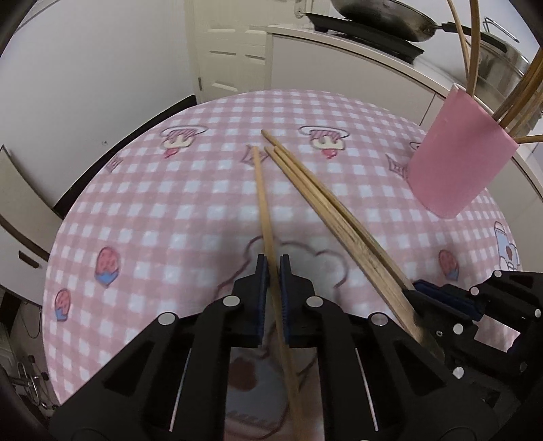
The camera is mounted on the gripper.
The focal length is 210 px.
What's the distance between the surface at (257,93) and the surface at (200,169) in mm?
roughly 152 millimetres

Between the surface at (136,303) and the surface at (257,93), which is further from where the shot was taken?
the surface at (257,93)

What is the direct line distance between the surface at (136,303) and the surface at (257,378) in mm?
roughly 88 millimetres

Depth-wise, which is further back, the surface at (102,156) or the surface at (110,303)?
the surface at (102,156)

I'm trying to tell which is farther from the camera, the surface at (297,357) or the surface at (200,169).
the surface at (200,169)

